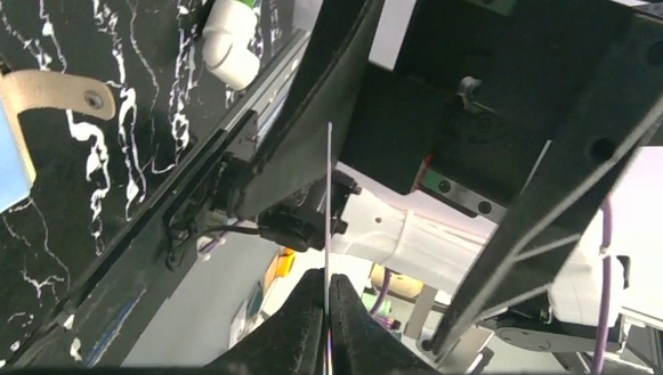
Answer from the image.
In the actual world, the card holder at (47, 92) is how far from the surface at (205, 298) (centimetres)?

~44.5 centimetres

How far does the camera sit from the surface at (114, 347) (centimetres)?

~44.0 centimetres

distance from camera to the surface at (491, 303) (centimetres)?

~16.1 centimetres

What's the camera depth reading for the card holder at (47, 92) (centimetres)?

~25.5 centimetres

what depth is the surface at (506, 156) at
(in centimetres)

~21.0 centimetres

Distance of the surface at (455, 267) from the lens (centimetres)?

~49.6 centimetres

Using depth, how far is the surface at (533, 50) from the surface at (0, 169) (centimetres)?

~24.7 centimetres

